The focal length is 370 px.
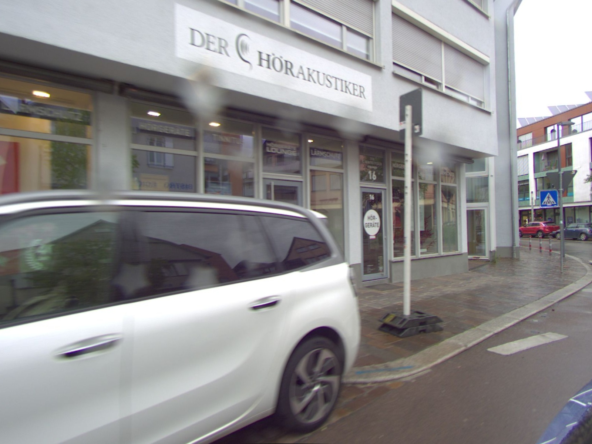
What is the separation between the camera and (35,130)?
15.2 feet

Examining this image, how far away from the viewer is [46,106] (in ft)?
15.4

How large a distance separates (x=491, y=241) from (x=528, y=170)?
1373 inches

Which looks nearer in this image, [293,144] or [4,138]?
[4,138]

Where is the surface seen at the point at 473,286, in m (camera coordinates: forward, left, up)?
(8.77, -4.16, -1.45)

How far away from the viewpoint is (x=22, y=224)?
167 centimetres

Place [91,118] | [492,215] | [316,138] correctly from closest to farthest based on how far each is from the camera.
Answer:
1. [91,118]
2. [316,138]
3. [492,215]

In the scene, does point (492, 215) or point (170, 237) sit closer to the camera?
point (170, 237)

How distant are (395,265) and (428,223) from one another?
382 cm

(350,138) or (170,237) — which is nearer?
(170,237)

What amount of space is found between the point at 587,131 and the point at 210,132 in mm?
42292

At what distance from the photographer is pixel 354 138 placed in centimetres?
792

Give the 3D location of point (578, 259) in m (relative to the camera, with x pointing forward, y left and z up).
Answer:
(15.02, -11.31, -1.46)

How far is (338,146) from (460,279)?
15.4 ft

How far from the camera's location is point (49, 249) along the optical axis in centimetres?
164

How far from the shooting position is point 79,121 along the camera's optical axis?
4.94m

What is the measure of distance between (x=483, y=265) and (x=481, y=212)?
5738 mm

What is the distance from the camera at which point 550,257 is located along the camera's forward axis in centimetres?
1631

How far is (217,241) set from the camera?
89.0 inches

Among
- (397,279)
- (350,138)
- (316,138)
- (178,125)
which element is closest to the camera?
(178,125)

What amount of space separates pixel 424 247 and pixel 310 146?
4309 millimetres

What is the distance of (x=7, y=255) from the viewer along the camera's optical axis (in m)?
1.52

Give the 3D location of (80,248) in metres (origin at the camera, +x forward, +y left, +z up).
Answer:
(1.73, 1.03, -0.12)
